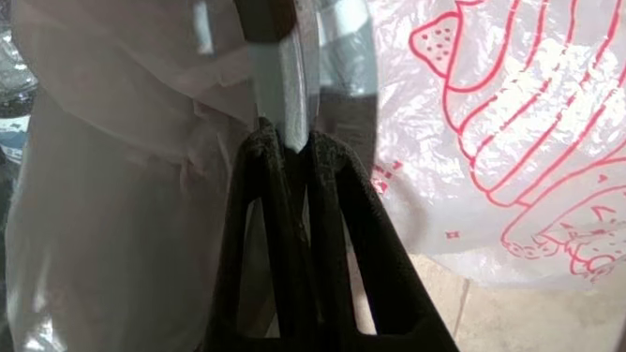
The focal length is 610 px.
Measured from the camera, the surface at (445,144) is 33.8 centimeters away.
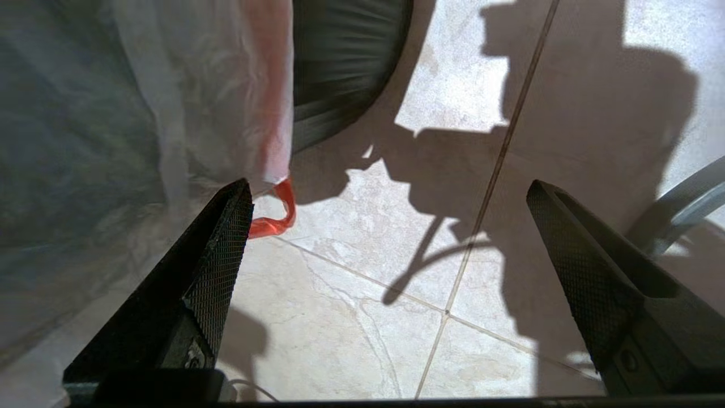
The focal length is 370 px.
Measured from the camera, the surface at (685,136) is 17.2 centimeters away.
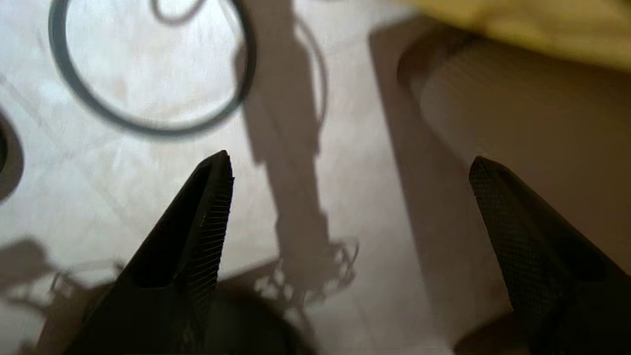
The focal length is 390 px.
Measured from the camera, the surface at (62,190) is 63.8 centimeters away.
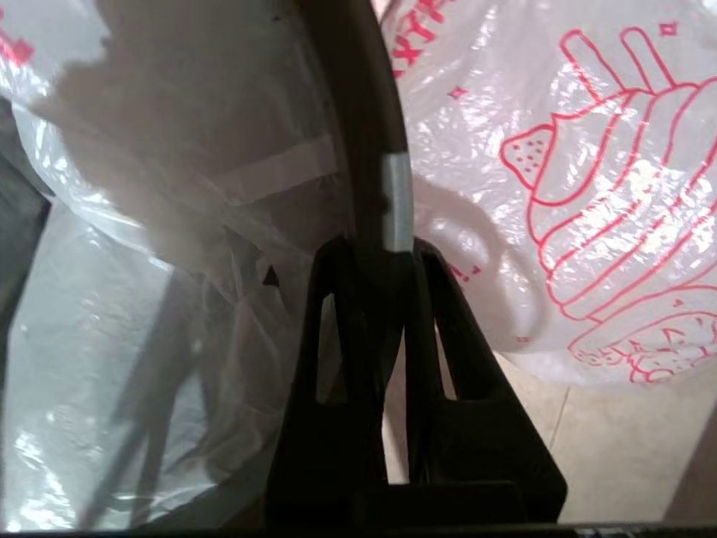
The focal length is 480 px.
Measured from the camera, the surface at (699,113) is 24.5 centimeters away.
